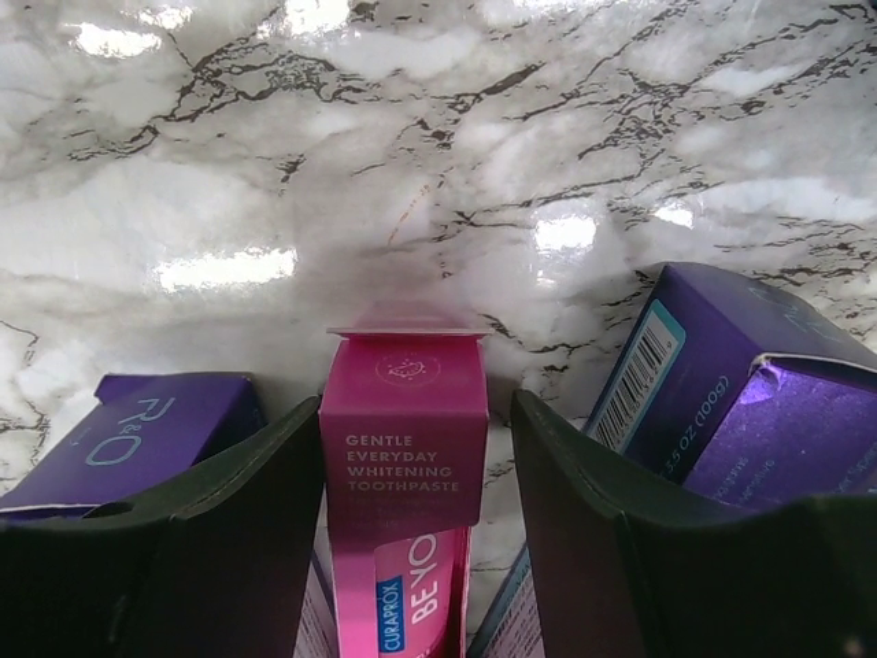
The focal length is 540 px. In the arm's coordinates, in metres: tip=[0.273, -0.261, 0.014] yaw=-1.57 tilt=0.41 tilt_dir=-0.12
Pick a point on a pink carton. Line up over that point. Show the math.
Pink carton: pixel (403, 414)
Going straight down, the gripper lands at: (419, 403)
Error right in the image ≈ -0.003 m
Error up in the image ≈ 0.020 m, ignoring height (the point only appears below the landing spot because of the viewpoint)
Image right, in the arm's axes = (cos(yaw), sin(yaw)) = (cos(-1.57), sin(-1.57)) = (0.001, -1.000)
Image up, in the arm's axes = (-sin(yaw), cos(yaw)) = (1.000, 0.001)
Move = error right × image right + error up × image up = -0.003 × (0.001, -1.000) + 0.020 × (1.000, 0.001) = (0.020, 0.003) m
New position = tip + move = (0.273, -0.261) + (0.020, 0.003) = (0.293, -0.258) m
Distance to move = √(0.020² + 0.003²) = 0.02022 m
Lined up to begin with (within 0.02 m)? 0.02022 ≥ 0.02, so no
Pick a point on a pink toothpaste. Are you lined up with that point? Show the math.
Pink toothpaste: pixel (413, 568)
Going straight down, the gripper lands at: (419, 403)
Error right in the image ≈ -0.003 m
Error up in the image ≈ -0.031 m
Image right, in the arm's axes = (cos(yaw), sin(yaw)) = (cos(-1.57), sin(-1.57)) = (0.001, -1.000)
Image up, in the arm's axes = (-sin(yaw), cos(yaw)) = (1.000, 0.001)
Move = error right × image right + error up × image up = -0.003 × (0.001, -1.000) + (-0.031) × (1.000, 0.001) = (-0.031, 0.003) m
New position = tip + move = (0.273, -0.261) + (-0.031, 0.003) = (0.242, -0.258) m
Distance to move = √((-0.031)² + 0.003²) = 0.031 m
Lined up (within 0.02 m)? 0.031 ≥ 0.02, so no
